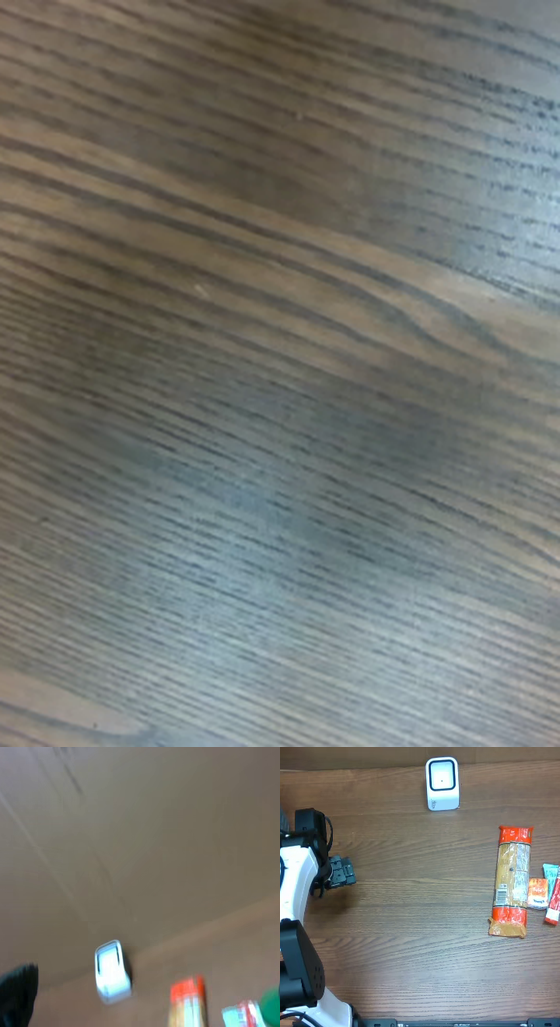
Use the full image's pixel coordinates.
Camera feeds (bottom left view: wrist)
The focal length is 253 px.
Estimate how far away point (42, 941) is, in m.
0.833
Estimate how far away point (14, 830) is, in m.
0.687
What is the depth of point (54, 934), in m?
0.824
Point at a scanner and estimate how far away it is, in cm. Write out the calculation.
Location: (111, 971)
Opposite edges: (95, 973), (130, 970)
Span in the image = sqrt((130 - 95)^2 + (973 - 970)^2) = 35 px
Real span ≈ 10.2 cm
Distance from the camera = focal length * real span / span in the image = 253 * 10.2 / 35 = 73.7 cm
